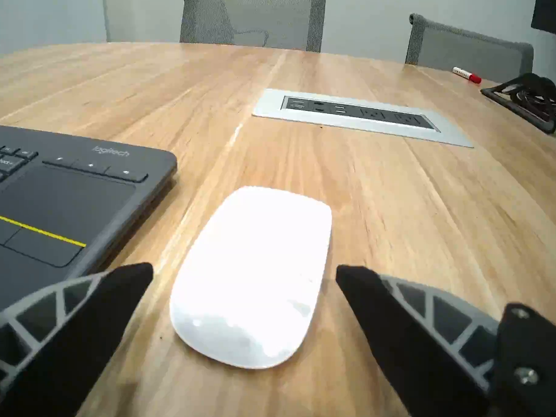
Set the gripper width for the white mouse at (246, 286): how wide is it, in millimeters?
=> ~57 millimeters
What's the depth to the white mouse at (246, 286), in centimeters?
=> ~11.9 centimeters
